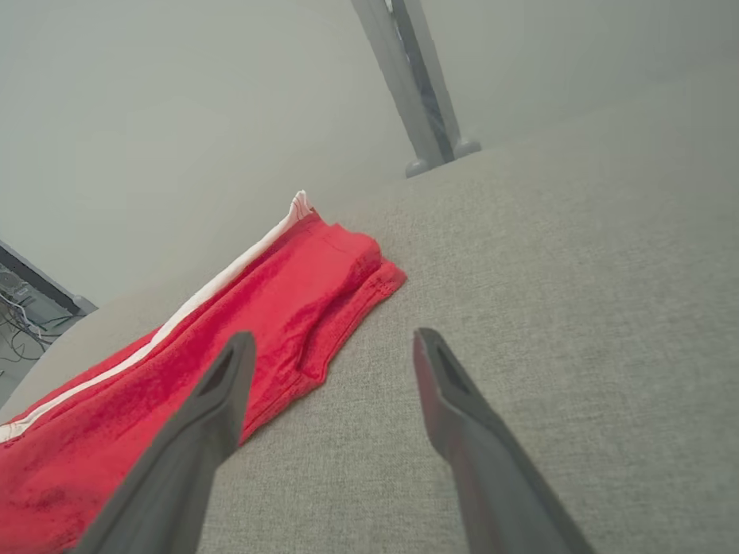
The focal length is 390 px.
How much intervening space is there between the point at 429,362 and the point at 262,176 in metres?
0.60

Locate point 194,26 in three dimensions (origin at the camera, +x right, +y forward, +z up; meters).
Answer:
(-0.226, 0.471, 0.326)

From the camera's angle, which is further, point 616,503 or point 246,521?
point 246,521

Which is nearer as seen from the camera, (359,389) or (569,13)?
(359,389)

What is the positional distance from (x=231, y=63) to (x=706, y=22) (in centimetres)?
56.2

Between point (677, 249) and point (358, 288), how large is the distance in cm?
15.2

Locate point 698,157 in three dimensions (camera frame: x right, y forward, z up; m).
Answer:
(0.171, 0.214, 0.062)

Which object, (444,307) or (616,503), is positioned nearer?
(616,503)

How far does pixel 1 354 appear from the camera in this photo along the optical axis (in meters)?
1.26

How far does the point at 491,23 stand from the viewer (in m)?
0.46

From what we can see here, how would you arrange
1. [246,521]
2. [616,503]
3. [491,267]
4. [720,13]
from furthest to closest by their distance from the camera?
[720,13]
[491,267]
[246,521]
[616,503]

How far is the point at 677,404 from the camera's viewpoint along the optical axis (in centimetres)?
13.9

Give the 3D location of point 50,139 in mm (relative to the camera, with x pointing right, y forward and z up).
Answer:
(-533, 582, 231)

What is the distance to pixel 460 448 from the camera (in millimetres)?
77

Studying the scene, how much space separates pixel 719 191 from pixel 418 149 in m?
0.42

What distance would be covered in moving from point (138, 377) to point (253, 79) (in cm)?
44.6

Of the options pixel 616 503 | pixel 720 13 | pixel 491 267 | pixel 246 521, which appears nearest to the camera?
pixel 616 503

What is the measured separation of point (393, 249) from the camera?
0.27 metres

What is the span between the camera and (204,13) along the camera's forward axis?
461 millimetres

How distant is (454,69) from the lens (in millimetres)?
503

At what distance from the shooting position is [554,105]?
52.4cm

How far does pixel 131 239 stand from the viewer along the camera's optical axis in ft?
2.42

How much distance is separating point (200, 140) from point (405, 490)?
1.964 feet
